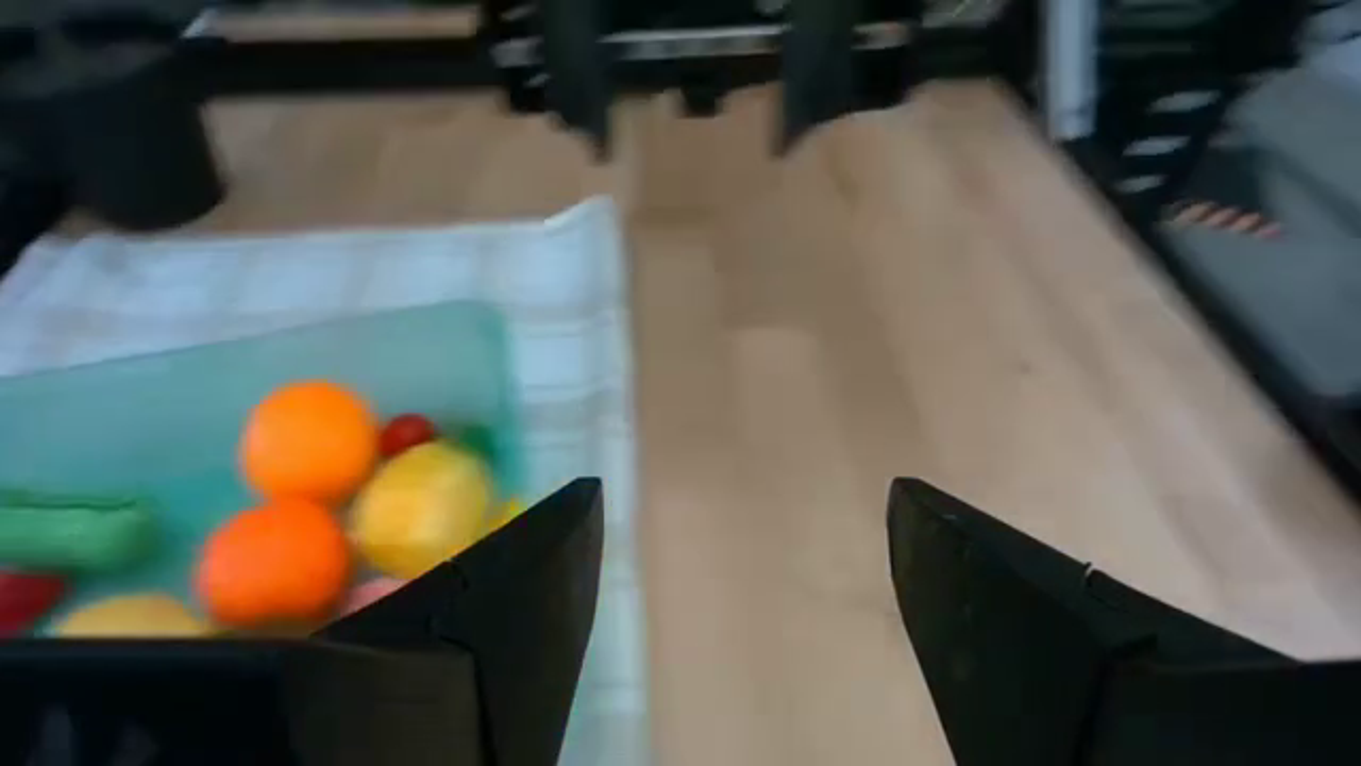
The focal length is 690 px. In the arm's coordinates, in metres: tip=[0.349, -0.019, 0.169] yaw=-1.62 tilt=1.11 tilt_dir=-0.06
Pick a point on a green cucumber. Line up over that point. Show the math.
Green cucumber: at (64, 528)
Where the gripper would land: below the image
Error right in the image ≈ -0.253 m
Error up in the image ≈ 0.084 m
Image right, in the arm's axes = (cos(yaw), sin(yaw)) = (cos(-1.62), sin(-1.62)) = (-0.049, -0.999)
Image up, in the arm's axes = (-sin(yaw), cos(yaw)) = (0.999, -0.049)
Move = error right × image right + error up × image up = -0.253 × (-0.049, -0.999) + 0.084 × (0.999, -0.049) = (0.096, 0.249) m
New position = tip + move = (0.349, -0.019) + (0.096, 0.249) = (0.445, 0.230) m
Distance to move = √(0.096² + 0.249²) = 0.267 m
Lined up before the move (within 0.02 m)? 0.267 ≥ 0.02, so no
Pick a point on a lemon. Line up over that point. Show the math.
Lemon: at (422, 507)
Where the gripper would land: below the image
Error right in the image ≈ -0.110 m
Error up in the image ≈ 0.087 m
Image right, in the arm's axes = (cos(yaw), sin(yaw)) = (cos(-1.62), sin(-1.62)) = (-0.049, -0.999)
Image up, in the arm's axes = (-sin(yaw), cos(yaw)) = (0.999, -0.049)
Move = error right × image right + error up × image up = -0.110 × (-0.049, -0.999) + 0.087 × (0.999, -0.049) = (0.092, 0.106) m
New position = tip + move = (0.349, -0.019) + (0.092, 0.106) = (0.441, 0.087) m
Distance to move = √(0.092² + 0.106²) = 0.140 m
Lined up before the move (within 0.02 m)? 0.140 ≥ 0.02, so no
